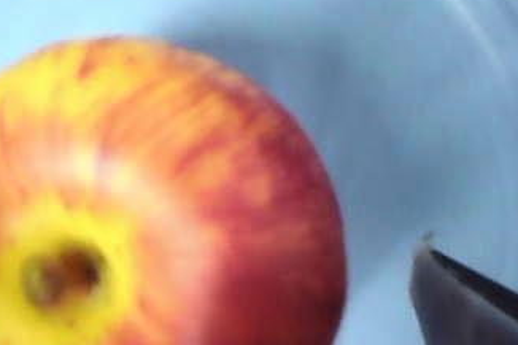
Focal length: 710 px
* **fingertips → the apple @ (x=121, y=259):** 0.040 m
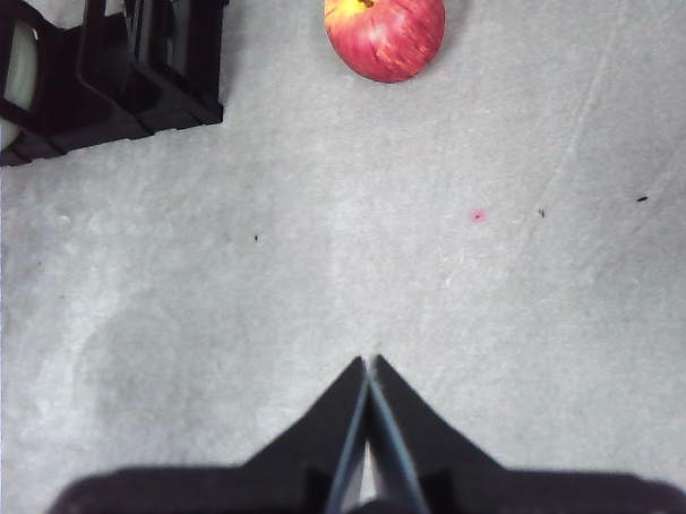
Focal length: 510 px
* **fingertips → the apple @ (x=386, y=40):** 0.234 m
